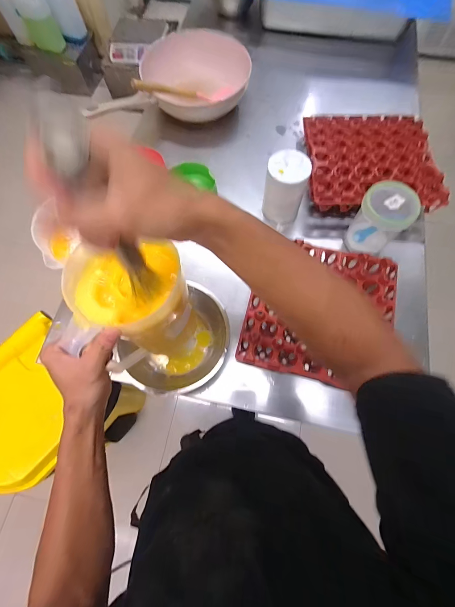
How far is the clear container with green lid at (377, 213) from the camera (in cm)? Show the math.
Edge pixels: (401, 182), (366, 253)
Actual size ~ 17.0 cm
Size in the image = sqrt((401 - 366)**2 + (253 - 182)**2) = 79 px
Focal length ~ 280 px
Depth = focal length * actual size / size in the image = 280 * 17.0 / 79 = 60.3 cm
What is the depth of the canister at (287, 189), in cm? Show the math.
Edge pixels: (290, 148), (279, 229)
Actual size ~ 18.4 cm
Size in the image = sqrt((290 - 279)**2 + (229 - 148)**2) = 82 px
Depth = focal length * actual size / size in the image = 280 * 18.4 / 82 = 62.8 cm
